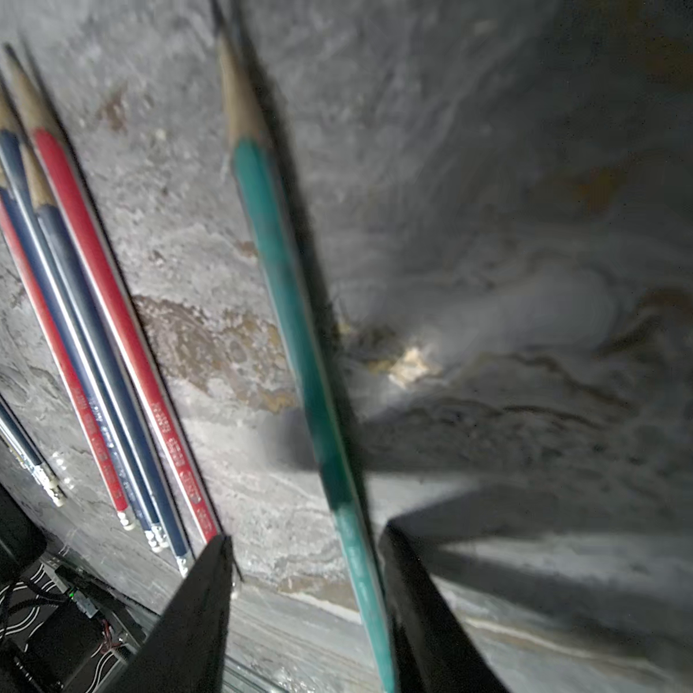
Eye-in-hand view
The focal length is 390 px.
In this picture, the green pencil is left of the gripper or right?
left

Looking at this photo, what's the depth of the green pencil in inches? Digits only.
2.4

